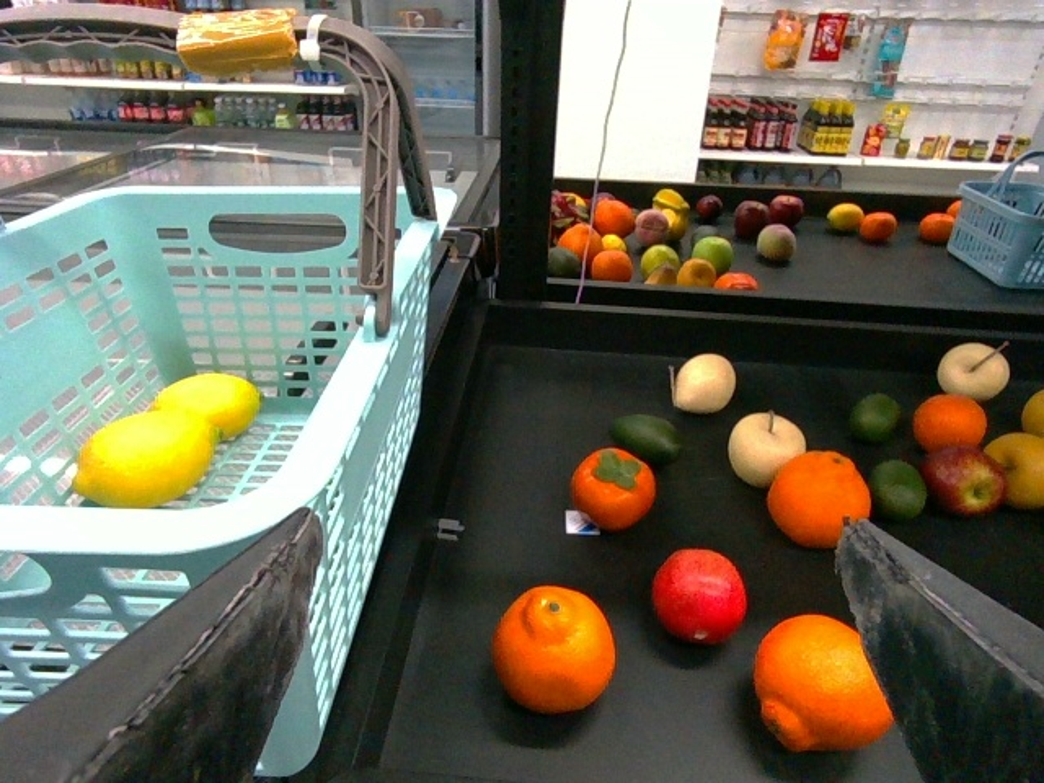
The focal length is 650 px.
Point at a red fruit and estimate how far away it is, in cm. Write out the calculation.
Location: (697, 594)
Edge pixels: (651, 597), (747, 597)
Size in the image = 747 − 651 = 96 px
True size ≈ 8.1 cm
Depth = focal length × true size / size in the image = 650 × 8.1 / 96 = 54.8 cm
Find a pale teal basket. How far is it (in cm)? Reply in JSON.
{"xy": [353, 424], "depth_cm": 21.9}
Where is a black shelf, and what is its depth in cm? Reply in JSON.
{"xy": [491, 490], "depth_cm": 73.2}
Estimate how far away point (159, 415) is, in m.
0.454
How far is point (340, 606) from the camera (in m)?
0.314
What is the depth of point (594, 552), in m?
0.654
